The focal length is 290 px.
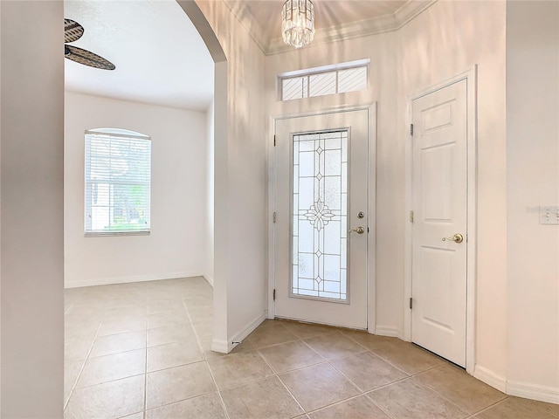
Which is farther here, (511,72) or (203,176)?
(203,176)

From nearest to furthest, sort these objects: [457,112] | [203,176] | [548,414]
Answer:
[548,414]
[457,112]
[203,176]

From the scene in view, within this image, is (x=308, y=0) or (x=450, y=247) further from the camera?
(x=450, y=247)

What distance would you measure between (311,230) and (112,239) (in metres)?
3.28

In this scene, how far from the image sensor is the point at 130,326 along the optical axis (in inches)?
113

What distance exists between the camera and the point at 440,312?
2.23m

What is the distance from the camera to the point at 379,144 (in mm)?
2623

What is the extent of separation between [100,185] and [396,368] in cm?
448

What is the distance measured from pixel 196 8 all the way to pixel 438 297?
2706 mm

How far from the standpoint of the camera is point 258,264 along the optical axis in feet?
9.45

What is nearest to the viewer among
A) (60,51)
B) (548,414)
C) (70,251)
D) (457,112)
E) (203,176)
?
(60,51)

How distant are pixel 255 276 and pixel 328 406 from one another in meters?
1.33

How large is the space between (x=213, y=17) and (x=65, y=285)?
4.11m

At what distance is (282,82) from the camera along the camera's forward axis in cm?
300

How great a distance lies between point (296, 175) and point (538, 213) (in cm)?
184

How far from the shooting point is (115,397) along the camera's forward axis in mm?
1764

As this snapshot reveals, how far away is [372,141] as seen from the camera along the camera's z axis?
8.63ft

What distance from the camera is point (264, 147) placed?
2.97m

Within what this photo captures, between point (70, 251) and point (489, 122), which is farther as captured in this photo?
point (70, 251)

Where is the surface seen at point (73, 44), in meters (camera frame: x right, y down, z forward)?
(-2.10, -1.68, 2.97)

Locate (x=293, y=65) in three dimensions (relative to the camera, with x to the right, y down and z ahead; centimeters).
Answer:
(13, -142, 289)

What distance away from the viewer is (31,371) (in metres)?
0.88

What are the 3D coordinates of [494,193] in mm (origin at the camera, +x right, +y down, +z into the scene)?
(1381, -104, 1872)
